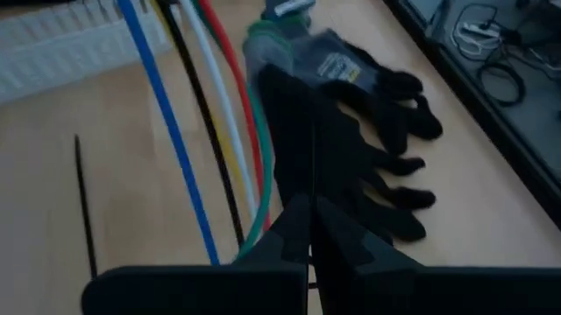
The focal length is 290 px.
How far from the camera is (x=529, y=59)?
1.72m

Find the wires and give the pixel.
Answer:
(211, 131)

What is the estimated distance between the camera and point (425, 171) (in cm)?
28.2

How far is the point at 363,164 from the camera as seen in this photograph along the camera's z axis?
0.26 meters

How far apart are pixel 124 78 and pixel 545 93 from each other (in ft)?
6.85

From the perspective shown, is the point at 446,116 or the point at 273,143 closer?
the point at 273,143

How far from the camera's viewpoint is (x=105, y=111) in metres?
0.28

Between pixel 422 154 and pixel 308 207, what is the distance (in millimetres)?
244

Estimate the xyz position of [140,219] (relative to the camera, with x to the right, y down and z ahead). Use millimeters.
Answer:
(-117, 51, 232)

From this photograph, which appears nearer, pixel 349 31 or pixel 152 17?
pixel 152 17

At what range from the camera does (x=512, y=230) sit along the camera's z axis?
0.847 ft

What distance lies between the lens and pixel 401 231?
234mm

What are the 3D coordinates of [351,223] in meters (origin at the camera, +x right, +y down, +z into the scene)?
(0.019, 0.018, 0.079)

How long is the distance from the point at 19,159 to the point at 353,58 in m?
0.35

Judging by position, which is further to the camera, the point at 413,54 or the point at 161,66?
the point at 413,54

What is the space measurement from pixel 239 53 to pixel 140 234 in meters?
0.23

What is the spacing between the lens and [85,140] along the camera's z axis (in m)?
0.26

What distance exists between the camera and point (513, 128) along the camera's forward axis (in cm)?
29.8
